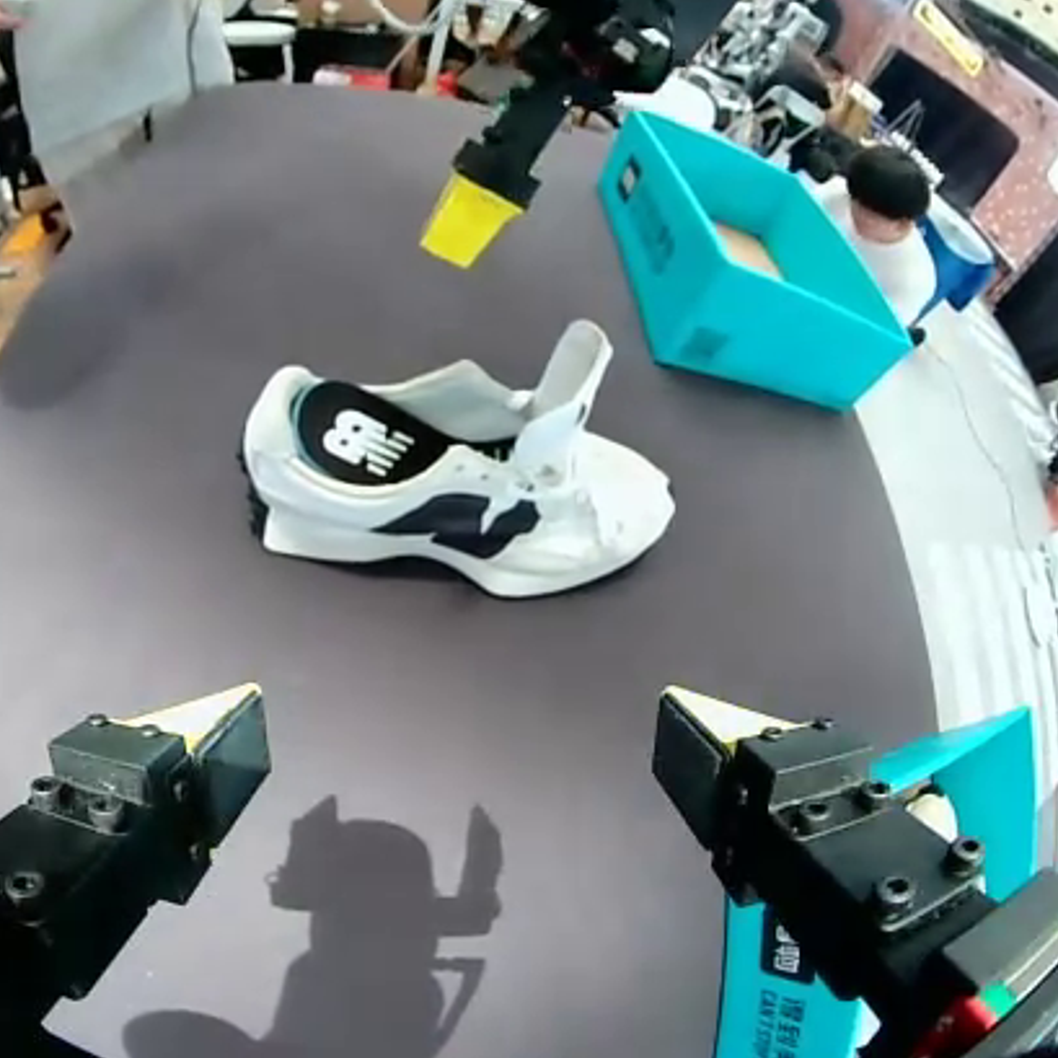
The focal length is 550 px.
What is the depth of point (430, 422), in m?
0.33
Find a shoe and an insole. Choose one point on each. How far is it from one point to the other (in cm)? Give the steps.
Shoe: at (453, 469), depth ≈ 28.2 cm
Insole: at (355, 433), depth ≈ 30.3 cm
Offset across the image ≈ 6.0 cm
Depth offset = 30.3 - 28.2 = 2.1 cm
Straight-line distance = sqrt(offset across the image^2 + depth offset^2) = sqrt(6.0^2 + 2.1^2) = 6.4 cm
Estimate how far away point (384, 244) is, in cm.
51.2
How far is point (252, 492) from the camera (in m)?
0.36
